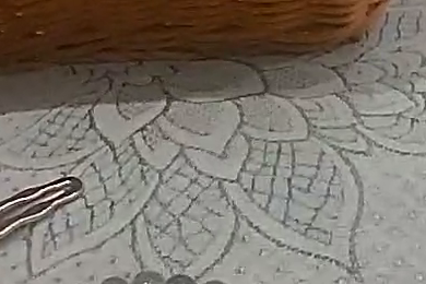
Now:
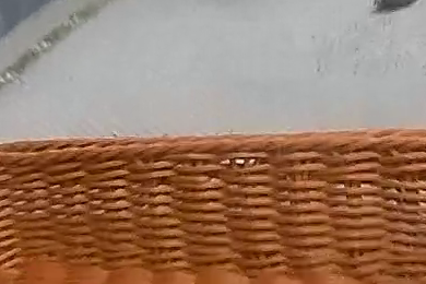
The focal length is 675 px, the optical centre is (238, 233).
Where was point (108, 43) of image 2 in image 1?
out of view
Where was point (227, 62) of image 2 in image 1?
out of view
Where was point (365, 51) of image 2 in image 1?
out of view
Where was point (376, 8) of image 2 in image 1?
out of view
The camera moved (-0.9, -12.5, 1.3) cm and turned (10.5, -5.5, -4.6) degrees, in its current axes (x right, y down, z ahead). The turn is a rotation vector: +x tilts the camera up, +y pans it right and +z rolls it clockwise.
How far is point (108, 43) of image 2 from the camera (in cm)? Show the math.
Same point in image 1: out of view, so can't triangulate
Estimated depth ≈ 67.2 cm
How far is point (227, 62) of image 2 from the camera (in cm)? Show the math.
Same point in image 1: out of view, so can't triangulate
Estimated depth ≈ 56.5 cm
